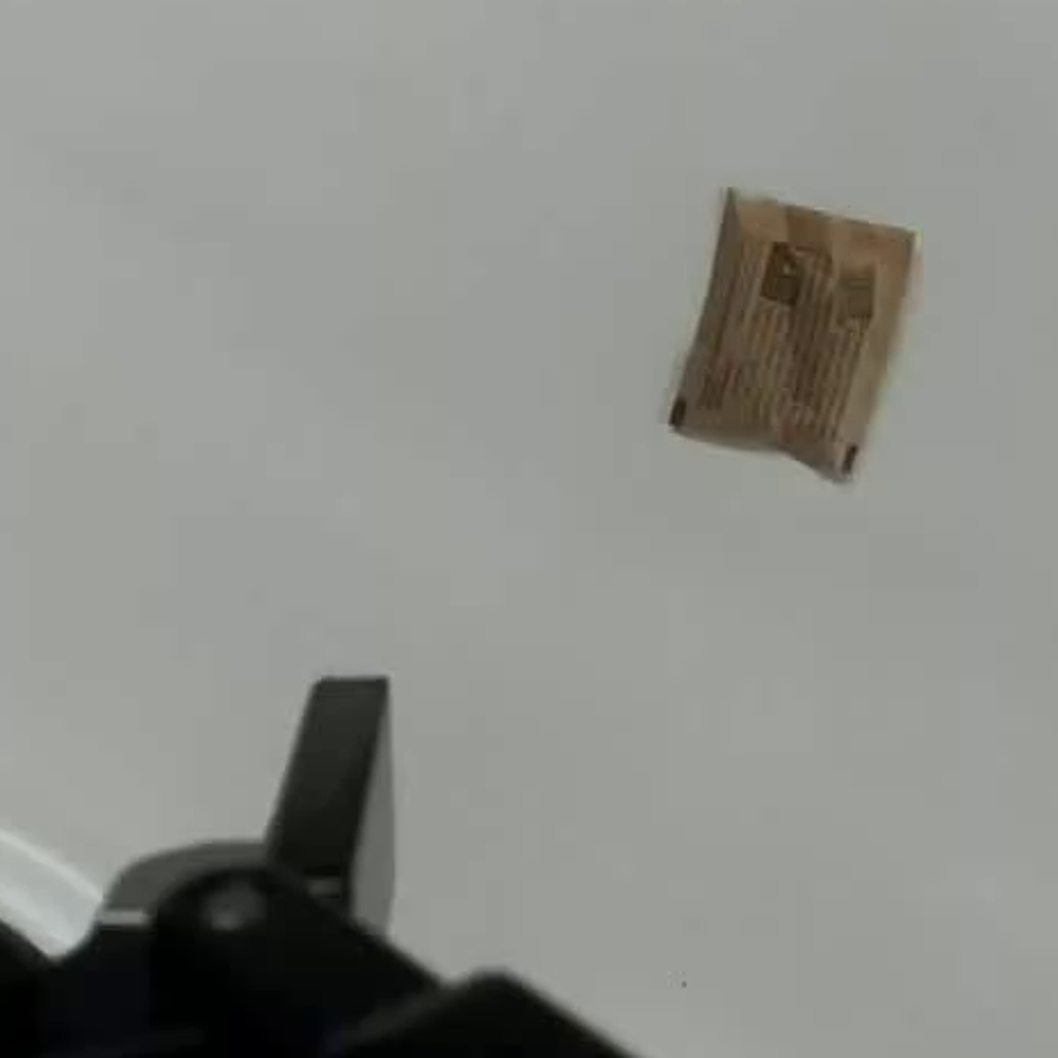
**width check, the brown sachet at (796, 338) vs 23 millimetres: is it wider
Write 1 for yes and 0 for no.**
1

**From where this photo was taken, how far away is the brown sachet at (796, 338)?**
42.2 centimetres

